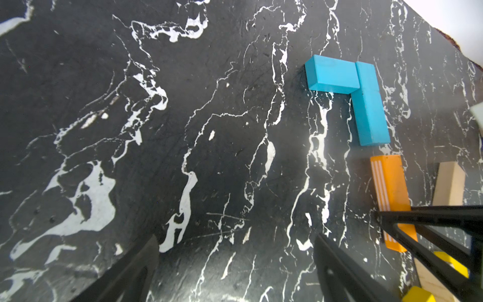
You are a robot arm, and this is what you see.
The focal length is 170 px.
How far laterally do the gripper fingers have to travel to be aligned with the orange block at x=388, y=171?
Right: 14.7 cm.
how far till the fingertips are even with the yellow block at x=418, y=292
2.8 cm.
How do I reposition the tool tip sideways and up or down so it's aimed at the tan block at x=430, y=282?
Right: 20.0 cm, down: 10.8 cm.
Checking alignment with the yellow block at x=418, y=292: does the arm go left or right?
Right.
How far do you have to raise or lower the gripper, in its own frame, to point straight at the yellow block at x=418, y=292?
Down: 11.2 cm.
Would the gripper still be short of the orange block at x=388, y=171 after advancing 4 cm in the direction it points?
Yes.
